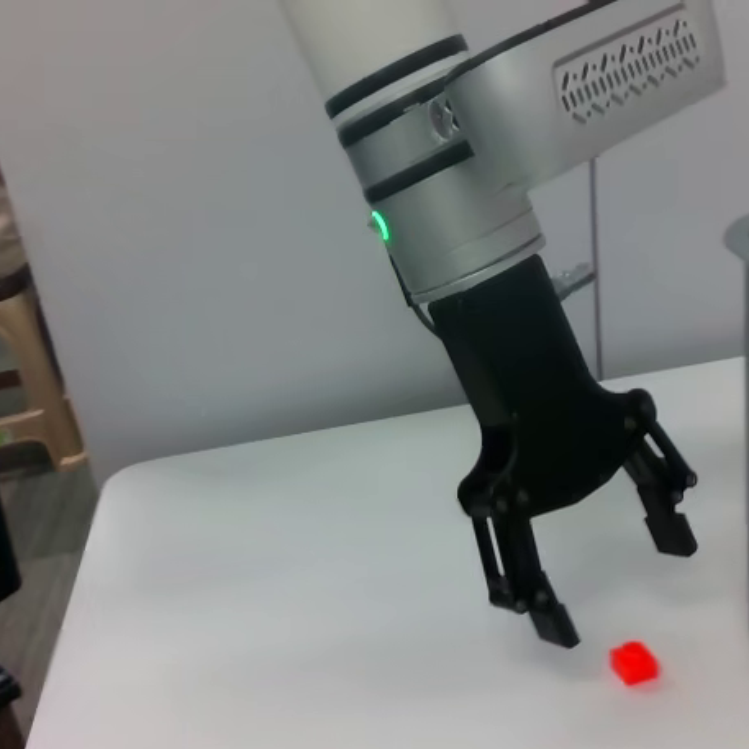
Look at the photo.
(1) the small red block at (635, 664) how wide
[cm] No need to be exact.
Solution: Something like 2 centimeters.
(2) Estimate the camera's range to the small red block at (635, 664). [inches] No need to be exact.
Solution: The camera is 18 inches from the small red block at (635, 664).
